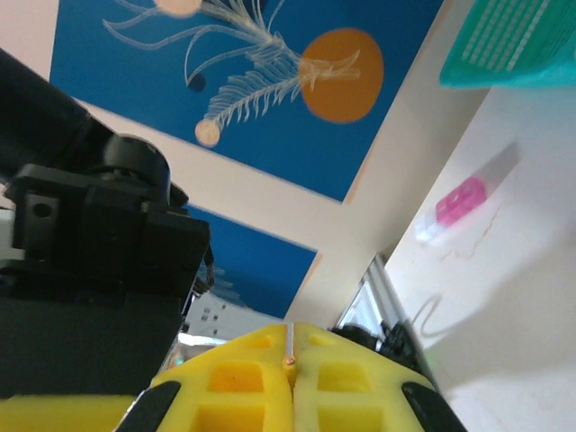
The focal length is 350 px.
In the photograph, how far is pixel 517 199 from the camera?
453mm

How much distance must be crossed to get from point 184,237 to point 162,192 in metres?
0.076

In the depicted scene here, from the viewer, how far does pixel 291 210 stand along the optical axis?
751 mm

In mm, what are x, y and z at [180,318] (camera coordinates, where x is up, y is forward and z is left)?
(-37, 127, 38)

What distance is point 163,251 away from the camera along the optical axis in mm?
129

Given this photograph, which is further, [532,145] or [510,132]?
[510,132]

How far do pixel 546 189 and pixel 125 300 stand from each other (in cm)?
46.9

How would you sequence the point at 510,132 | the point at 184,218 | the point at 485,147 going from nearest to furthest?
the point at 184,218, the point at 510,132, the point at 485,147

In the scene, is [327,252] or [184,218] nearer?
[184,218]

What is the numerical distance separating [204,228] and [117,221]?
1.18 inches

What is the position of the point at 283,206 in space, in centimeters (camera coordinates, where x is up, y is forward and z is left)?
(2.0, 74.8, 0.5)

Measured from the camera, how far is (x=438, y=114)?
26.37 inches

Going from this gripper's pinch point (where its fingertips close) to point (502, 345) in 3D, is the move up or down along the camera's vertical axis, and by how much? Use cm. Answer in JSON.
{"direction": "down", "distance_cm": 11.2}

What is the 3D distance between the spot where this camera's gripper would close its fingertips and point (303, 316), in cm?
80.2

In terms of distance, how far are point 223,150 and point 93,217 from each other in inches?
23.77

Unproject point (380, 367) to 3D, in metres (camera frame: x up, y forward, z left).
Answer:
(-0.030, 0.069, -0.018)

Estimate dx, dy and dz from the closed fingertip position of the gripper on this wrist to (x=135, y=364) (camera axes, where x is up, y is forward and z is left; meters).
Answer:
(-0.010, 0.010, 0.046)

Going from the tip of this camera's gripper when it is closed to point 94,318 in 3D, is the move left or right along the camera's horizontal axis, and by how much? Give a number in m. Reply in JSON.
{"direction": "left", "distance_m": 0.062}

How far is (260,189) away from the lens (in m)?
0.734

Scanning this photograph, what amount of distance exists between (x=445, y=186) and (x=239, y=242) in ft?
1.414

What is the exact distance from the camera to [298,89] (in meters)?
0.656

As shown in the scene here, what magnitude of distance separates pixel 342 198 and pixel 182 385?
0.693 meters

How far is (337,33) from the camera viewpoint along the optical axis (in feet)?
2.030

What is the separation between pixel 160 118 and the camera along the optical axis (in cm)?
68.2

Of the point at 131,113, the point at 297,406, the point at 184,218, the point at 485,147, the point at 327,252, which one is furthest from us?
the point at 327,252

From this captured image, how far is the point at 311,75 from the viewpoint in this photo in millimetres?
646

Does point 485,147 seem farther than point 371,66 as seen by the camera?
No
